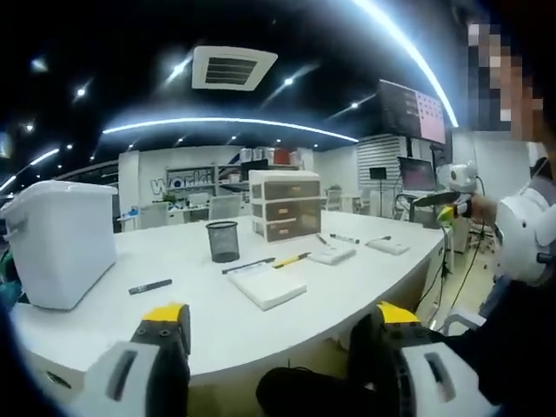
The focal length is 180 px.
Could you estimate how much farther the spot at pixel (247, 209) is from the camera than the spot at pixel (251, 85) (metres)? Answer: 0.95 metres
Could you estimate how much farther the spot at pixel (282, 144) is from the camera than the spot at pixel (389, 334) (metres)? Answer: 5.86 metres
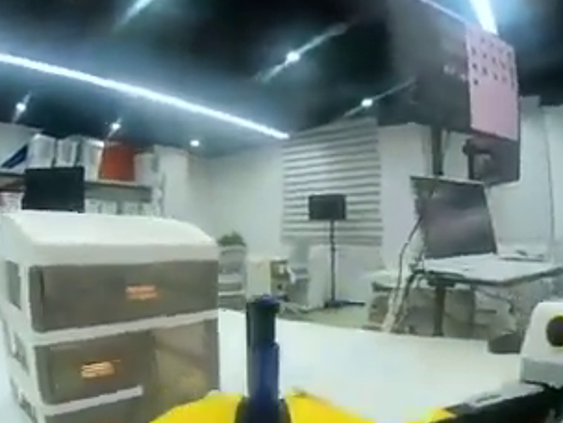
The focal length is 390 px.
Could you estimate how much farther the spot at pixel (300, 91) is from the camera than the spot at pixel (110, 295) (metres)? Answer: 4.25 metres
Could you estimate how much farther the spot at pixel (404, 192) is from the camera than the spot at pixel (513, 60) (metres)? Answer: 3.92 metres
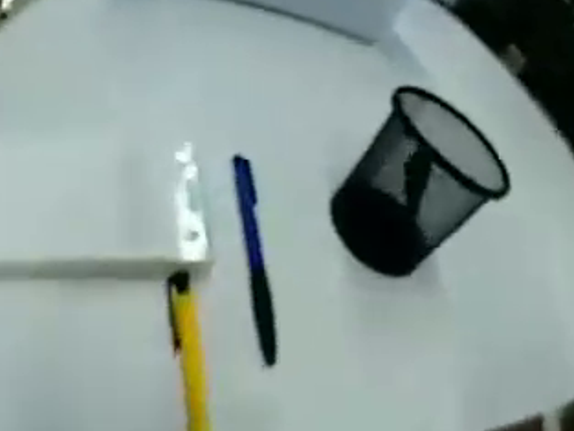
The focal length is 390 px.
Could you estimate how much farther the spot at pixel (112, 132) is from the camera than the spot at pixel (79, 380) (metres)? Answer: 0.11 metres
Could you estimate how much farther the spot at pixel (446, 46) is from the camera than the spot at pixel (224, 386) (metres)? Answer: 0.67 metres
